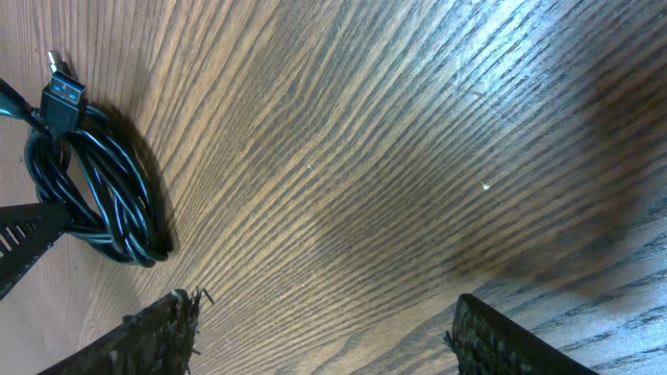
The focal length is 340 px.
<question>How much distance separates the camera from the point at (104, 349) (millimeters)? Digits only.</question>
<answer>61</answer>
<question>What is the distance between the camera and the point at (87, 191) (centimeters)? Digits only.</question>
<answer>24.8</answer>
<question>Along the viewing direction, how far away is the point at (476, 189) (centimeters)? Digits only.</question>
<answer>9.8</answer>
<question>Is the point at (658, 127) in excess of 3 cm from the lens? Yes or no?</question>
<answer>Yes</answer>
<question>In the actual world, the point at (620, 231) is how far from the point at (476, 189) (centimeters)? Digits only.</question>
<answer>3.4</answer>
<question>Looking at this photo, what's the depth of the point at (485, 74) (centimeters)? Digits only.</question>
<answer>8.8</answer>
